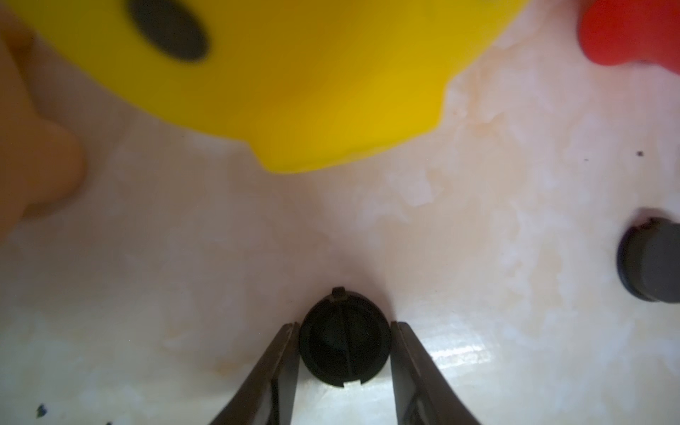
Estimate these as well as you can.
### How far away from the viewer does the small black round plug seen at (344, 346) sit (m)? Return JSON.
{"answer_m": 0.093}

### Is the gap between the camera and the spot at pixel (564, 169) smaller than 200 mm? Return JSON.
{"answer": true}

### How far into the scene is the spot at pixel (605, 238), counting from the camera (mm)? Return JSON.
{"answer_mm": 107}

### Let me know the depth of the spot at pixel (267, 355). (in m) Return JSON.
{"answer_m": 0.074}

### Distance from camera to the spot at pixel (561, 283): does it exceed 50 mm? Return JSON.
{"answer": true}

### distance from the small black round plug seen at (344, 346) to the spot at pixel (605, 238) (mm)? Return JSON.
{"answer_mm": 124}

